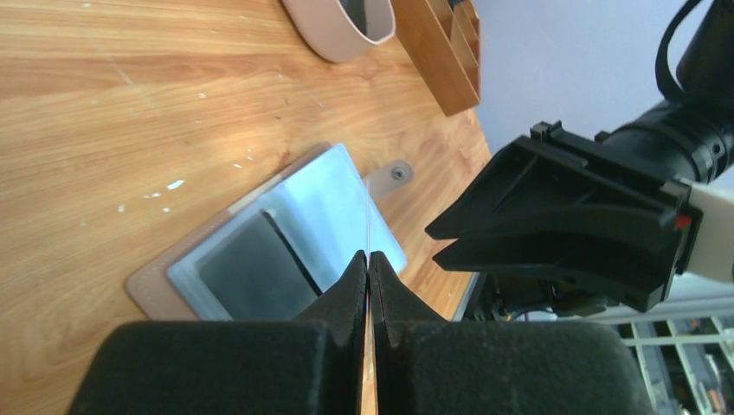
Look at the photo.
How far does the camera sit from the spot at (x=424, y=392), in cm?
The camera is 3.1 centimeters from the spot at (x=424, y=392).
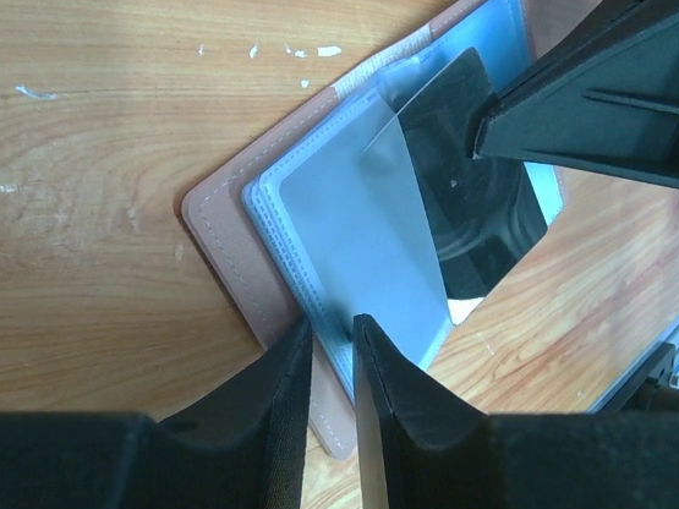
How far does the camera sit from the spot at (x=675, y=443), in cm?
The camera is 3.3 centimeters from the spot at (x=675, y=443).
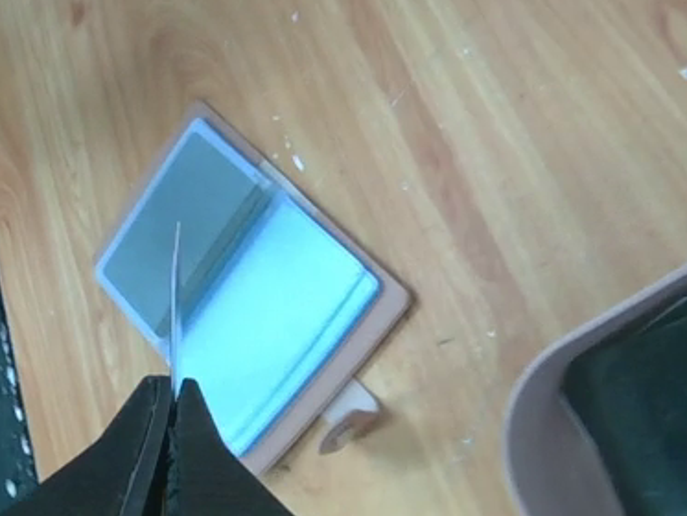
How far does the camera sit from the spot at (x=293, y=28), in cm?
The camera is 37.1 centimeters from the spot at (x=293, y=28).
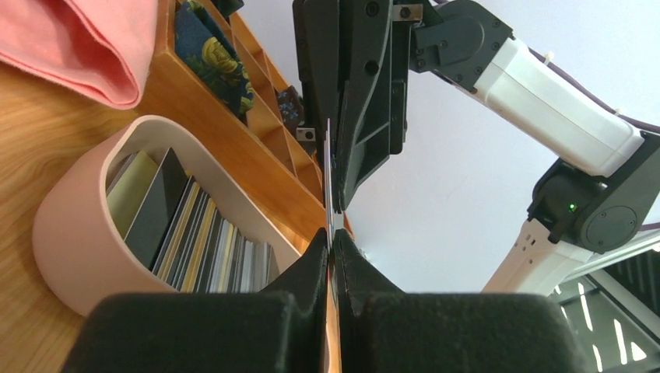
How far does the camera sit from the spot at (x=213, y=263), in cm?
The camera is 19.1 centimeters from the spot at (x=213, y=263).
